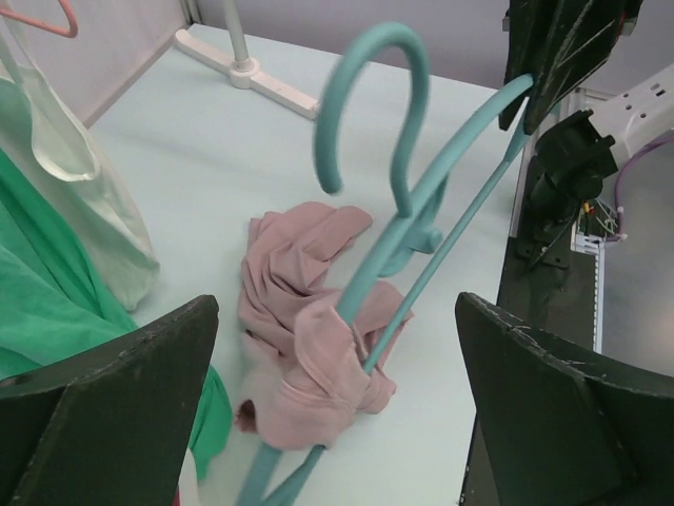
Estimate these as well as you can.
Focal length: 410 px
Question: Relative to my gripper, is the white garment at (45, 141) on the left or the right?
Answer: I'd say left.

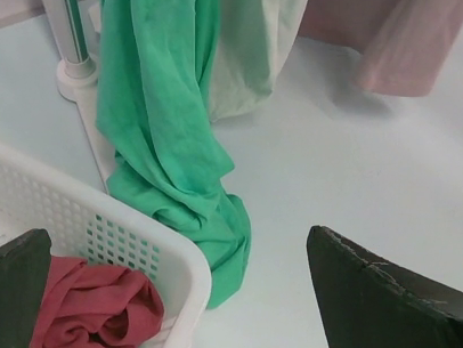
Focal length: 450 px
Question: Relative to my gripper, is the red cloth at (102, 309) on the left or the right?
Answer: I'd say left.

